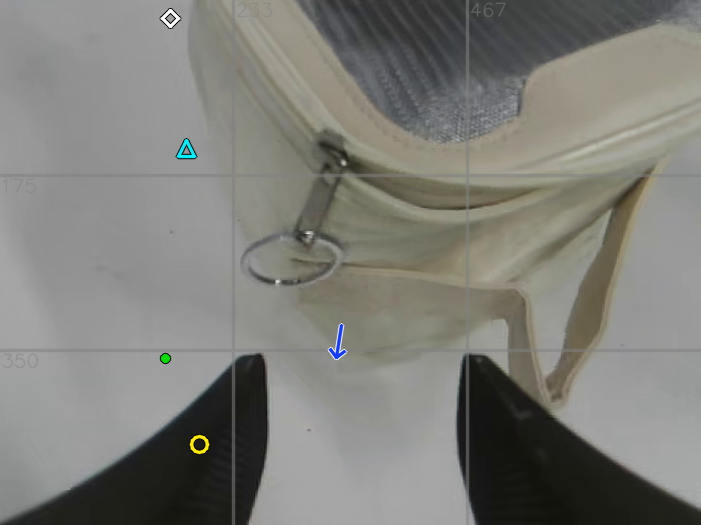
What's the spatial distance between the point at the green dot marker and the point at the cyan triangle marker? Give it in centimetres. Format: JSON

{"value_cm": 12.8}

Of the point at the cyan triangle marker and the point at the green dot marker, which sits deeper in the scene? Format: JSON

{"value": "point at the cyan triangle marker"}

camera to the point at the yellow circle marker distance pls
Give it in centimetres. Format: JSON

{"value_cm": 8.1}

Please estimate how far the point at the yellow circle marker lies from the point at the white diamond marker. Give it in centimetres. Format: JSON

{"value_cm": 36.7}

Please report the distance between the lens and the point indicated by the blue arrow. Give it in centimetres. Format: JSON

{"value_cm": 25.1}

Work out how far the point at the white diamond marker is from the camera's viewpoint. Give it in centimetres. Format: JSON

{"value_cm": 37.8}

